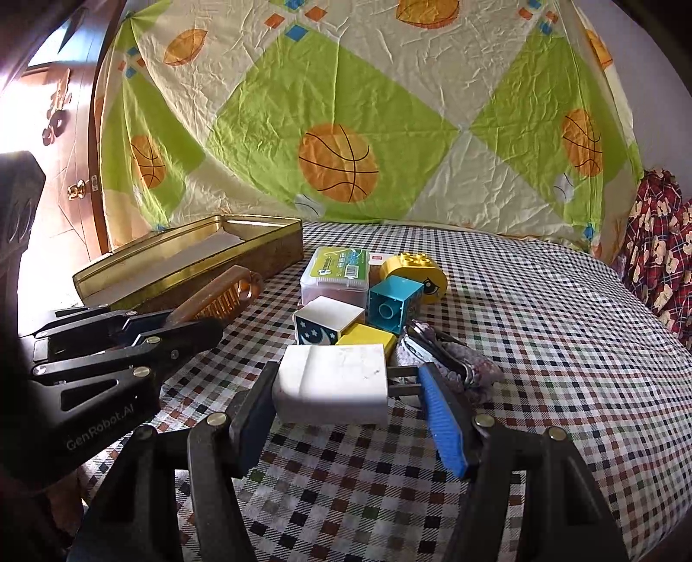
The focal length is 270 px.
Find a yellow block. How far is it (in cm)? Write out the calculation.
Position in the image: (359, 334)
Opposite edges: (344, 333), (394, 346)
Size in the image = √((394 - 344)² + (346 - 333)²) = 52 px
Physical size ≈ 3.1 cm
Depth = focal length × physical size / size in the image = 270 × 3.1 / 52 = 16.1 cm
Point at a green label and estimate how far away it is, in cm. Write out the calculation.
Position in the image: (335, 262)
Opposite edges: (315, 262), (367, 264)
Size in the image = √((367 - 315)² + (264 - 262)²) = 52 px
Physical size ≈ 4.4 cm
Depth = focal length × physical size / size in the image = 270 × 4.4 / 52 = 22.8 cm
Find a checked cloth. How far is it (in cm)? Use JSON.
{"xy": [361, 488], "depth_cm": 9.7}
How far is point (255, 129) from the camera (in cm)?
43.1
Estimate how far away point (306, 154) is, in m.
0.451
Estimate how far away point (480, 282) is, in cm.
29.0
